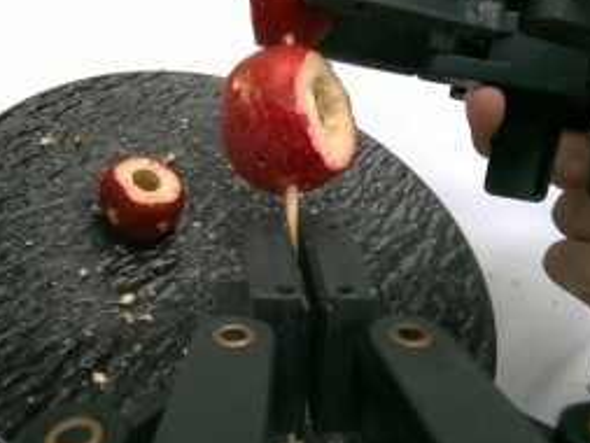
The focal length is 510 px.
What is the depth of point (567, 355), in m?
0.219
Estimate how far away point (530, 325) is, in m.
0.227
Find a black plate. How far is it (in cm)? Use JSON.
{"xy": [24, 271], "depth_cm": 16.5}
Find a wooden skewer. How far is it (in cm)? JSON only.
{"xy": [290, 220], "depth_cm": 9.5}
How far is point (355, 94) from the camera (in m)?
0.336
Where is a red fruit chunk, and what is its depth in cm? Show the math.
Position in the image: (285, 115)
Edge pixels: (281, 45), (292, 182)
Apparent size = sqrt((292 - 281)^2 + (182 - 45)^2) = 137 px
Physical size ≈ 2.3 cm
Depth = focal length * physical size / apparent size = 510 * 2.3 / 137 = 8.6 cm
